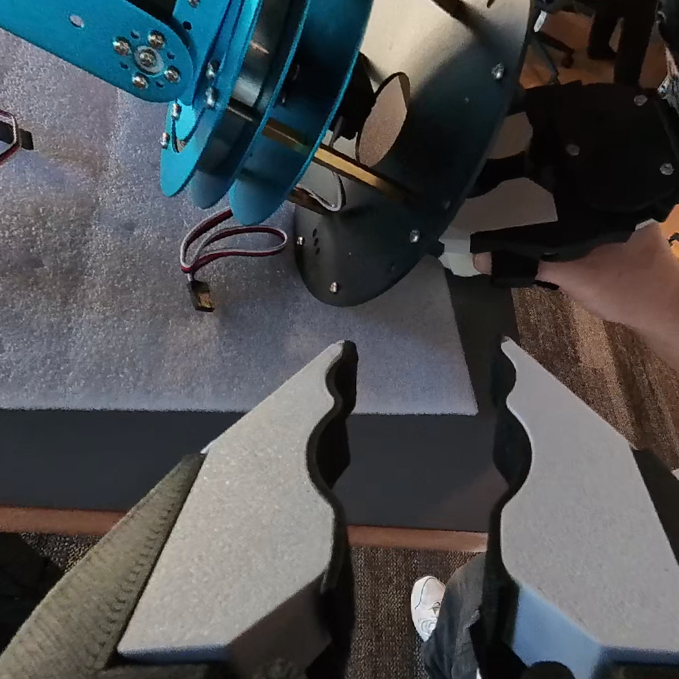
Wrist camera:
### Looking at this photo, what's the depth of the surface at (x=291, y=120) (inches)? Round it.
7

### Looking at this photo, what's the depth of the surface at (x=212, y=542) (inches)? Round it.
3

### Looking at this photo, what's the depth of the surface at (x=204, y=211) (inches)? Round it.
11

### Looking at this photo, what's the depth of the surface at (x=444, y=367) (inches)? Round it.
10

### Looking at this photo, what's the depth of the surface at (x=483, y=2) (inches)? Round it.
7

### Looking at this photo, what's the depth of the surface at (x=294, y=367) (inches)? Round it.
9

